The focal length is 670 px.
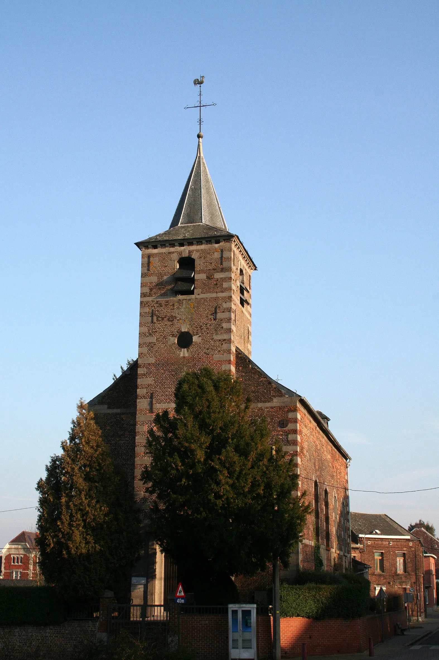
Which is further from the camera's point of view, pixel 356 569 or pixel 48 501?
pixel 356 569

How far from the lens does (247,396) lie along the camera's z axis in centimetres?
2494

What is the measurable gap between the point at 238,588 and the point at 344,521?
612 inches

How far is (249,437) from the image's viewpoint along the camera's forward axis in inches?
830

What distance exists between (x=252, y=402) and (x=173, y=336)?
4.13 metres

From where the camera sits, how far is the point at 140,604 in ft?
68.7

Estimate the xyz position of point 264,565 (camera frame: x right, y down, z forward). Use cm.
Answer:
(137, 715, 2041)

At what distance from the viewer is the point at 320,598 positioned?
21.3 m

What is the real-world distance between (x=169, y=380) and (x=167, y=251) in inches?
221

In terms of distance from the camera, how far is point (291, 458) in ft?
71.6

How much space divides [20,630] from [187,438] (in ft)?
26.1

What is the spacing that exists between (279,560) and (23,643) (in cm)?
834

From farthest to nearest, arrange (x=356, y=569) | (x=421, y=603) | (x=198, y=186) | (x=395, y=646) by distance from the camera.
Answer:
(x=421, y=603) > (x=356, y=569) > (x=198, y=186) > (x=395, y=646)

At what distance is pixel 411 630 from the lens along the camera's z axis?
112ft

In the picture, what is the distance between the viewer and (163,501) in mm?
20812

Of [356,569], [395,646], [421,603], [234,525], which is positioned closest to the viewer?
[234,525]

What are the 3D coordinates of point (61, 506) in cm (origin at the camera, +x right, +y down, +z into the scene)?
(-507, 564, 2150)

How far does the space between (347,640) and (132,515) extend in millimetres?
8028

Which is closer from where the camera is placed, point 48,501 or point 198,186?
point 48,501

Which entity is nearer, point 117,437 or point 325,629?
point 325,629

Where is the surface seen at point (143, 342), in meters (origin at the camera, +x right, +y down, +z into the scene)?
(-3.07, 0.53, 27.20)

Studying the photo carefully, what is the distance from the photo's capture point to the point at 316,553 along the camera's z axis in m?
27.7

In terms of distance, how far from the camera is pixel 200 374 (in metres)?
22.5
